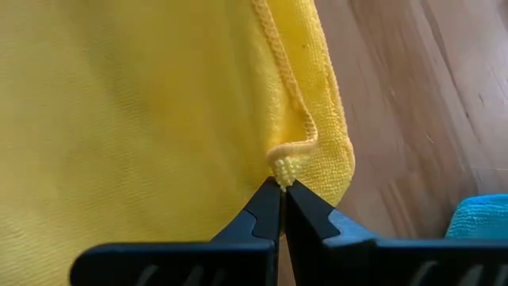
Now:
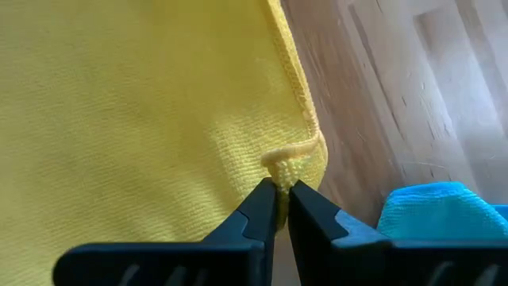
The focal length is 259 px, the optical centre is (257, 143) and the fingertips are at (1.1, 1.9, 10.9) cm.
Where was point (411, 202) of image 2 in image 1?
[489, 213]
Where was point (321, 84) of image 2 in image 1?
[385, 82]
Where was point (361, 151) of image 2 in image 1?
[429, 154]
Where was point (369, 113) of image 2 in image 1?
[439, 113]
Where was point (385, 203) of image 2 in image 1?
[455, 212]
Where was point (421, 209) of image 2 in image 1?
[501, 221]
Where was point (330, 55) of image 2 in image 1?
[397, 51]
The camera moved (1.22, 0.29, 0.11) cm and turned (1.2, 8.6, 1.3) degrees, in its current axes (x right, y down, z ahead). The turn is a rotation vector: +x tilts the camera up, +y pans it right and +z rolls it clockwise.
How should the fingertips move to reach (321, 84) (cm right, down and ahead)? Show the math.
Match in image 1: (385, 82)
Lens distortion: small, but there's too little parallax to triangulate reliably
Depth by eye: about 16.4 cm
Right of the camera = (x - centre x) * depth / focal length = (321 - 257) * 16.4 / 259 = 4.1 cm
Down from the camera = (y - centre y) * depth / focal length = (84 - 143) * 16.4 / 259 = -3.7 cm
Offset = (right, down, depth) - fingertips = (4.1, -3.7, 16.4) - (1.1, 1.9, 10.9) = (3.0, -5.6, 5.5) cm
Between the fingers? no
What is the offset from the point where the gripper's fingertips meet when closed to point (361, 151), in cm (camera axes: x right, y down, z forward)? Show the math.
Match in image 1: (429, 154)
Lens distortion: small
Corrected for the turn = (429, 154) rotated by (-1.2, -8.6, -1.3) degrees = (378, 155)
Shift in x = 378 - 361 = 17 px
Pixels from centre = 378 - 257 = 121 px
Depth = (focal length * move right - pixels from centre * move ahead) / shift = (259 * 1.22 - 121 * 0.11) / 17 = (315.98 - 13.31) / 17 = 302.67 / 17 = 17.8 cm
Right of the camera = (x - centre x) * depth / focal length = (361 - 257) * 17.8 / 259 = 7.1 cm
Down from the camera = (y - centre y) * depth / focal length = (151 - 143) * 17.8 / 259 = 0.5 cm
Offset = (right, down, depth) - fingertips = (7.1, 0.5, 17.8) - (1.1, 1.9, 10.9) = (6.0, -1.4, 6.9) cm
Between the fingers? no
